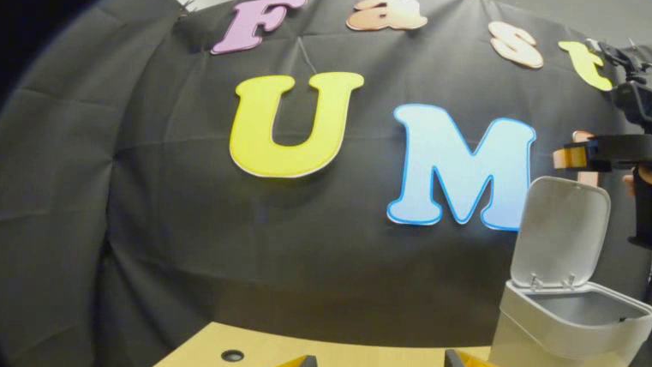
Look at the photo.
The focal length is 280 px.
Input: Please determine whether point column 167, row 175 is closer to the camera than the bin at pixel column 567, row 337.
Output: No.
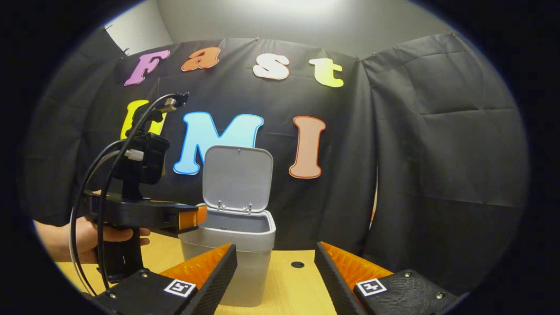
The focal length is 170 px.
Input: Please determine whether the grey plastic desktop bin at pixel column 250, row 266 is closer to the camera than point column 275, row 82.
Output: Yes.
